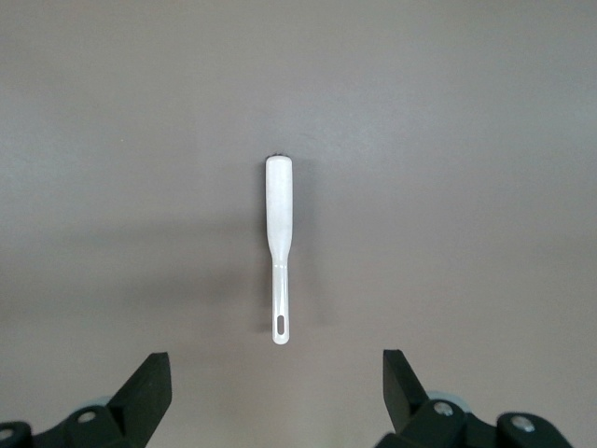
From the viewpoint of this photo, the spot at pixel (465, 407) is 65.6 cm away.
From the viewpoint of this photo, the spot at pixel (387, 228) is 60.0 cm away.
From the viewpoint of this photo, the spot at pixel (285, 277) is 54.6 cm away.
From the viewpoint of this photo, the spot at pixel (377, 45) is 55.6 cm away.
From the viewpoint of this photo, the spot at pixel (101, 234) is 57.5 cm away.
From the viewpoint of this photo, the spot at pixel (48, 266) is 57.8 cm away.
